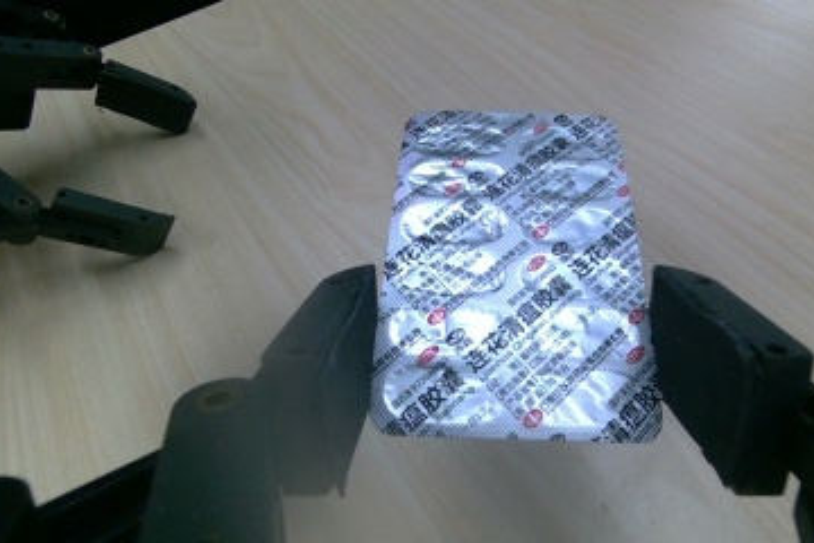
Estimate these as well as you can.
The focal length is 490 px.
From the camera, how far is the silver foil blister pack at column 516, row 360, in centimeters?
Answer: 8.6 cm, roughly.
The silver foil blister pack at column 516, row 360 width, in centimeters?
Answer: Looks like 4.9 cm.
